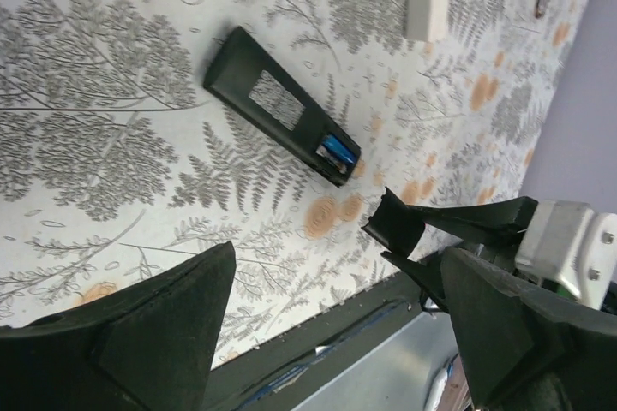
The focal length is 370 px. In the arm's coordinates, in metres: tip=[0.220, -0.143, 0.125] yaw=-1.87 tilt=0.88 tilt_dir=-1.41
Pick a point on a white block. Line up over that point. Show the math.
White block: pixel (426, 29)
Going straight down, the gripper lands at: (193, 172)
Error right in the picture ≈ 0.206 m
Error up in the picture ≈ 0.068 m
Picture right, in the arm's axes = (cos(yaw), sin(yaw)) = (cos(-1.87), sin(-1.87)) = (-0.295, -0.956)
Picture up, in the arm's axes = (-sin(yaw), cos(yaw)) = (0.956, -0.295)
Move = error right · picture right + error up · picture up = 0.206 · (-0.295, -0.956) + 0.068 · (0.956, -0.295) = (0.004, -0.217) m
Goal = tip + move = (0.220, -0.143) + (0.004, -0.217) = (0.224, -0.360) m
Length of the move = √(0.004² + (-0.217)²) = 0.217 m
Lined up before the move (within 0.02 m)? 0.217 ≥ 0.02, so no
